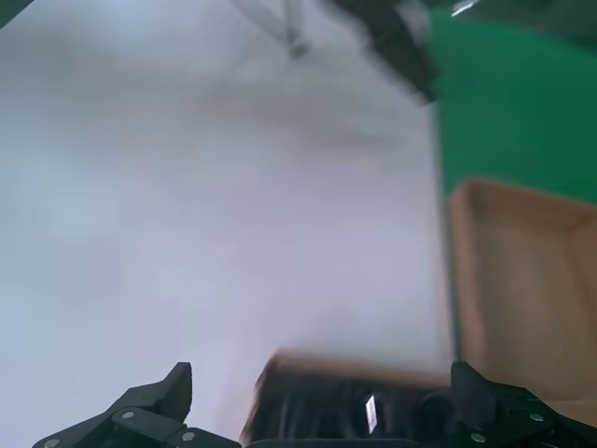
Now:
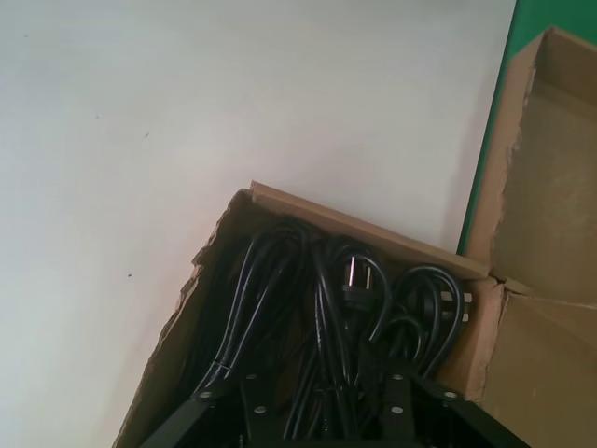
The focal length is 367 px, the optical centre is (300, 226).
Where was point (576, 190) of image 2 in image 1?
[533, 291]
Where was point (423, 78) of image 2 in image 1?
[386, 227]
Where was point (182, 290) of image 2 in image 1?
out of view
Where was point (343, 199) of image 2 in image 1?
[349, 343]
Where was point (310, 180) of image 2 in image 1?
[317, 332]
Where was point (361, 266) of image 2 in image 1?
[382, 406]
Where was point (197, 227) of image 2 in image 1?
[228, 397]
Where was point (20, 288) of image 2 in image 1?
out of view
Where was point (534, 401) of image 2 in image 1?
out of view
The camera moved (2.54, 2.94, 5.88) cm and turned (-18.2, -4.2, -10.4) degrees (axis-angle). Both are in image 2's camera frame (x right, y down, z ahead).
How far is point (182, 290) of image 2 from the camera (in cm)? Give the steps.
Match in image 1: out of view, so can't triangulate
Estimated depth ≈ 22.0 cm
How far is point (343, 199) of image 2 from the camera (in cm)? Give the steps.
Match in image 1: (349, 343)
Lens distortion: small
With the camera's turn undone = (349, 343) rotated by (18.2, 4.2, 10.4) degrees = (363, 233)
Parallax in y = 233 - 199 = 34 px
Pixels from centre = 233 - 226 = 7 px
Depth = (focal length * move down - pixels from centre * move ahead) / parallax = (367 * 2.94 - 7 * 5.88) / 34 = (1078.98 - 41.16) / 34 = 1037.82 / 34 = 30.5 cm
